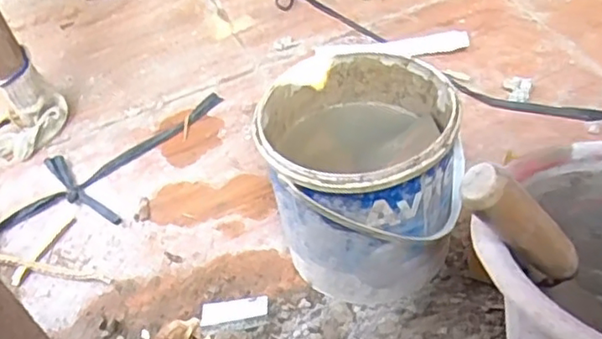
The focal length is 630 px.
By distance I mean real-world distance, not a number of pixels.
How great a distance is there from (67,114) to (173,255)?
0.944 feet

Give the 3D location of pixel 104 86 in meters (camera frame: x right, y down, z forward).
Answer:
(-0.279, -0.117, 0.891)

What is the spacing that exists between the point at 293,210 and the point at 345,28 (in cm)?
42.2

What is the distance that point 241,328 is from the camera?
621 millimetres

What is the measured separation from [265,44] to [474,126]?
32.3cm

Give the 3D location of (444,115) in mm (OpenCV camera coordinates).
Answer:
(136, -51, 595)

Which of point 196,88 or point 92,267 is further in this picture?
point 196,88

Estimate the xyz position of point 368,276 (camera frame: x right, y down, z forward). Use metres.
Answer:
(0.064, 0.102, 0.599)

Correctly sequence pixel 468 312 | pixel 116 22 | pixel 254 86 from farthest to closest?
1. pixel 116 22
2. pixel 254 86
3. pixel 468 312

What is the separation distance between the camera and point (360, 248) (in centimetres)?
56.6

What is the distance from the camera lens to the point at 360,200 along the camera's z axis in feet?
1.708

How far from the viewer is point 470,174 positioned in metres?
0.382

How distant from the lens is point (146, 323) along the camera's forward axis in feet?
2.127

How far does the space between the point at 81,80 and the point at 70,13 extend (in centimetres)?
16.5

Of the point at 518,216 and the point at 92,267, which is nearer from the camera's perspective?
the point at 518,216

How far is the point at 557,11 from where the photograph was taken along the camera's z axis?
2.927ft

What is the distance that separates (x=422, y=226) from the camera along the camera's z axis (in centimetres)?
56.4

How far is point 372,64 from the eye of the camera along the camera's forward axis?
617 mm

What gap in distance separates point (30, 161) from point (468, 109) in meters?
0.562

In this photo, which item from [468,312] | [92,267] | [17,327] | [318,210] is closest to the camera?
[17,327]

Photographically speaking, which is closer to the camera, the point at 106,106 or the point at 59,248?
the point at 59,248

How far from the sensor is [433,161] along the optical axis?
510 mm

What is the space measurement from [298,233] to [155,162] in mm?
276
